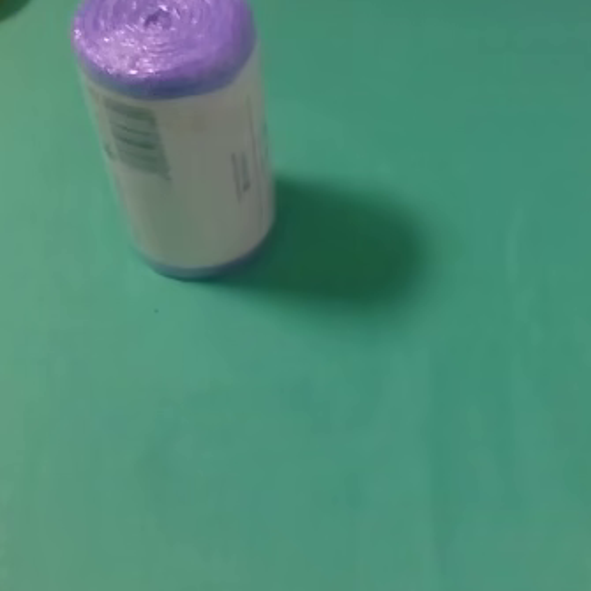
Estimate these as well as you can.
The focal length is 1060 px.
Does the whitish printed label at (172, 120) appear on the left or right relative to the tool tip?
Answer: left
What's the depth of the whitish printed label at (172, 120) in this frame? No need to be exact.
Answer: 370 mm
